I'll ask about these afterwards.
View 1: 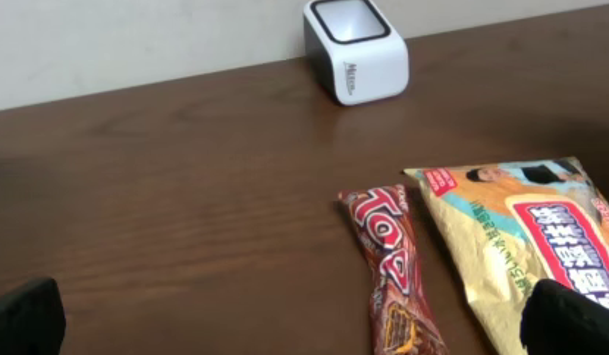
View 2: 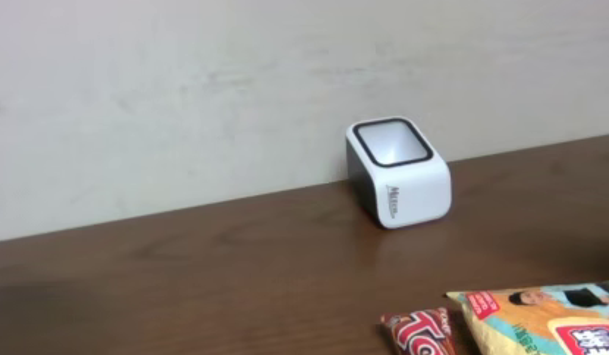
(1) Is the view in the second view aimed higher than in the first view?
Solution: Yes
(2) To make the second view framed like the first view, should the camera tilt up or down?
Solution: Down
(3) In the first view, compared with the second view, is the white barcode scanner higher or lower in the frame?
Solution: Higher
